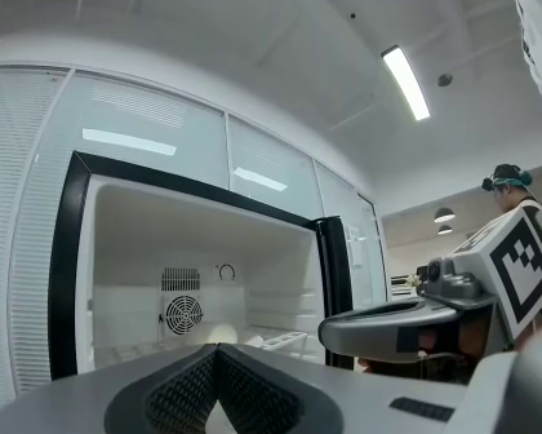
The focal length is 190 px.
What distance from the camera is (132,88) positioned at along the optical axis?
917 millimetres

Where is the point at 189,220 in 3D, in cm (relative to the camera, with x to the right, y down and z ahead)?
(-10.2, 0.2, 23.1)

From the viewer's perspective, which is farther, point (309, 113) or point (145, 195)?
point (309, 113)

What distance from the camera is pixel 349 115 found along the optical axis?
294.3 centimetres

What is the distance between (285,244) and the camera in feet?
1.329

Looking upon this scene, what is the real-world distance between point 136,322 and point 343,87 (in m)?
3.442

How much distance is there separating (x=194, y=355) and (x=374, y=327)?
0.119m

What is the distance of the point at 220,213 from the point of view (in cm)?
23.2

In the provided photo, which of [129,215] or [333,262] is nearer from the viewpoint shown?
[129,215]

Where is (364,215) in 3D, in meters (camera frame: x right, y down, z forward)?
(1.433, -0.055, 3.027)

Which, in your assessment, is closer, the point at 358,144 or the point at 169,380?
the point at 169,380

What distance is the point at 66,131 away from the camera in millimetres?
575

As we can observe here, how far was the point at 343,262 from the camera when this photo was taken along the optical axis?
36.7 cm

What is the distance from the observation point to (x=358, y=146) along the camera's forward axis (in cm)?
372.3

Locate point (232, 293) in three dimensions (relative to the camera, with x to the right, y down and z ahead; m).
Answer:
(-0.086, 0.184, 0.437)

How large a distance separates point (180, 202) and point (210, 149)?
1.100 metres

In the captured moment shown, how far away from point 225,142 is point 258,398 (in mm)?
1385

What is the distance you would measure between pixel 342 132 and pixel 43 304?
4025 millimetres

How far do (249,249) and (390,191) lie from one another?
12.774 feet

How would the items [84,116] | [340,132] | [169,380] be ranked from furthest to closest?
1. [340,132]
2. [84,116]
3. [169,380]

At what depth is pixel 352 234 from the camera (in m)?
2.364

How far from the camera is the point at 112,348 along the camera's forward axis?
0.202 m

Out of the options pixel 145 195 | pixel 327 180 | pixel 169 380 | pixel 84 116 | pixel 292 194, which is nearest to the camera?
pixel 169 380
